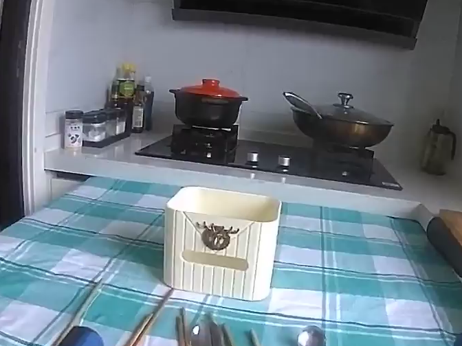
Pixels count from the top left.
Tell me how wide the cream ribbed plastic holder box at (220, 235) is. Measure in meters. Approx. 0.158 meters
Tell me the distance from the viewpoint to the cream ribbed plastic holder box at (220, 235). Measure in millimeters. Approx. 578 millimeters
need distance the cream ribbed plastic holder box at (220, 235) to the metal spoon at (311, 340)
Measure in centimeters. Approx. 19.0 centimeters
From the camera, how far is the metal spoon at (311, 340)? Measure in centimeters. Approx. 50.4 centimeters
